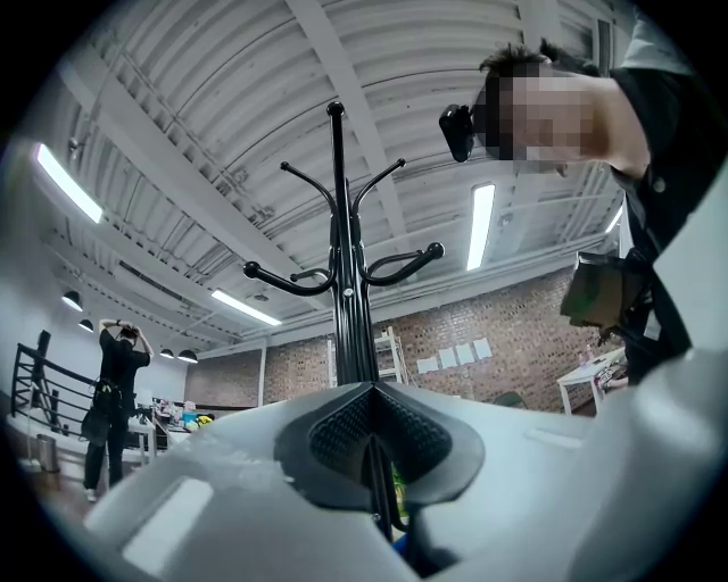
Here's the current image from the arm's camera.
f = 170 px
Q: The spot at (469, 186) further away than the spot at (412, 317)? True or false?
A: false
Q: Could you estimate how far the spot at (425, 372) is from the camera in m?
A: 2.33
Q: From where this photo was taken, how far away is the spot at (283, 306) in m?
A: 2.95
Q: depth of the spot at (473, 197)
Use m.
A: 1.12
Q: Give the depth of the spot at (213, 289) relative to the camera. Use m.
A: 2.40
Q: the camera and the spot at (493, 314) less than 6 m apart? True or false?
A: true
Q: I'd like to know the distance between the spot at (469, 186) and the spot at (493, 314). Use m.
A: 1.86
